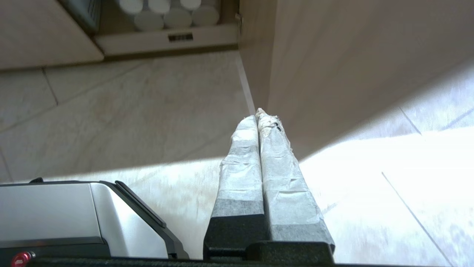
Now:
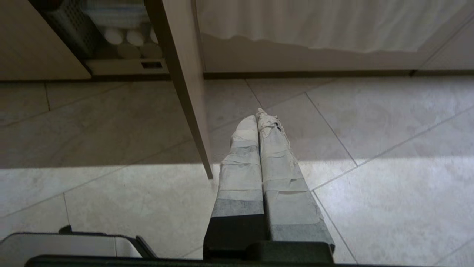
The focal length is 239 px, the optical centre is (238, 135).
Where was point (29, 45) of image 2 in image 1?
[21, 22]
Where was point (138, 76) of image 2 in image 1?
[159, 52]
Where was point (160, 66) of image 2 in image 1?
[190, 37]
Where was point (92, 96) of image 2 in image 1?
[107, 81]
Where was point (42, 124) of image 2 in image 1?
[54, 122]
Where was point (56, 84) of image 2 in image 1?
[58, 69]
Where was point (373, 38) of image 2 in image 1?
out of view
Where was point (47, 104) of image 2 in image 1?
[53, 96]
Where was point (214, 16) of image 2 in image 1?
out of view
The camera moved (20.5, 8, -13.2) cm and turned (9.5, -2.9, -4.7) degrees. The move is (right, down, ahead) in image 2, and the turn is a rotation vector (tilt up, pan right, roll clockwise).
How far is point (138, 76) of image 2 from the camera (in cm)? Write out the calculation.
Match in image 1: (159, 52)
Lens distortion: small
Corrected for the turn = (159, 52) rotated by (-9.5, 2.9, 4.7) degrees = (180, 90)
Shift in x = 180 - 138 = 42 px
Pixels from centre = 180 - 238 = -58 px
Depth = (focal length * move right - pixels from centre * move ahead) / shift = (239 * 20.5 - (-58) * (-13.2)) / 42 = (4899.5 - 765.6) / 42 = 4133.9 / 42 = 98.4 cm
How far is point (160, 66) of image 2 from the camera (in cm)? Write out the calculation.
Match in image 1: (190, 37)
Lens distortion: small
Corrected for the turn = (190, 37) rotated by (-9.5, 2.9, 4.7) degrees = (211, 78)
Shift in x = 211 - 160 = 51 px
Pixels from centre = 211 - 238 = -27 px
Depth = (focal length * move right - pixels from centre * move ahead) / shift = (239 * 20.5 - (-27) * (-13.2)) / 51 = (4899.5 - 356.4) / 51 = 4543.1 / 51 = 89.1 cm
